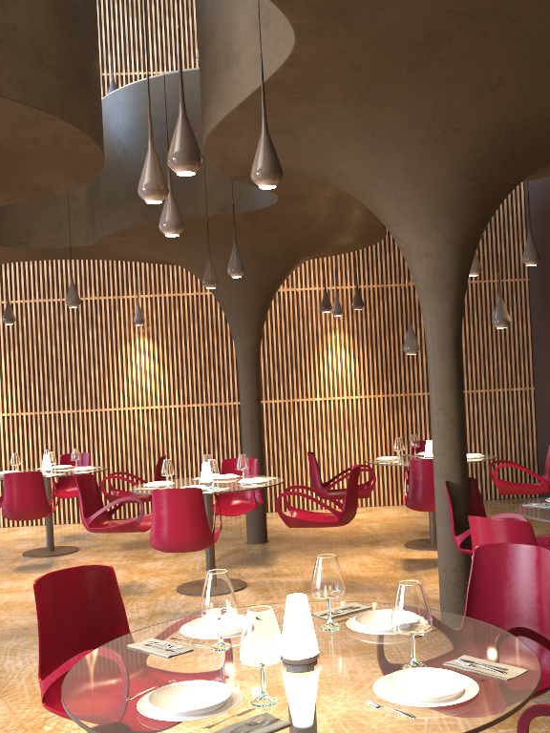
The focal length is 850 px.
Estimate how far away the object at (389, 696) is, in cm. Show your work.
Edge pixels: (374, 693), (479, 686)
True size ≈ 33.3 cm
Apparent size = √((479 - 374)² + (693 - 686)²) = 105 px
Distance from the camera = focal length × true size / apparent size = 850 × 33.3 / 105 = 269.6 cm
